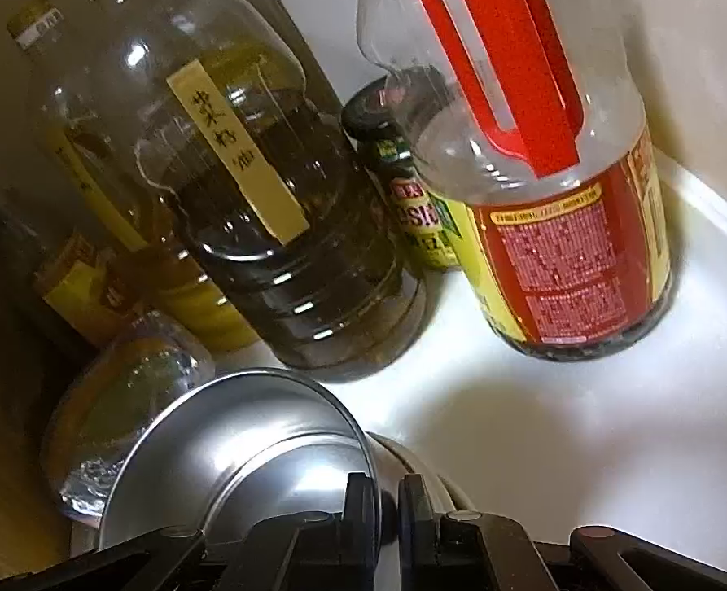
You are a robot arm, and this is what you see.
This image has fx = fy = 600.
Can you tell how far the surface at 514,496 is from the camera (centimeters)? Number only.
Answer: 28.6
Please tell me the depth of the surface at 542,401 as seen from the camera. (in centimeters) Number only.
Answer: 31.6
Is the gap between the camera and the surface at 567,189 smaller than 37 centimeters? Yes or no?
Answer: Yes.
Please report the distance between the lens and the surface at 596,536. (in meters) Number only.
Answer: 0.086
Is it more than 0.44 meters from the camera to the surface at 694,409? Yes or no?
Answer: No.
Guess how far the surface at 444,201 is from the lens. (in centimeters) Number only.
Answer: 27.1
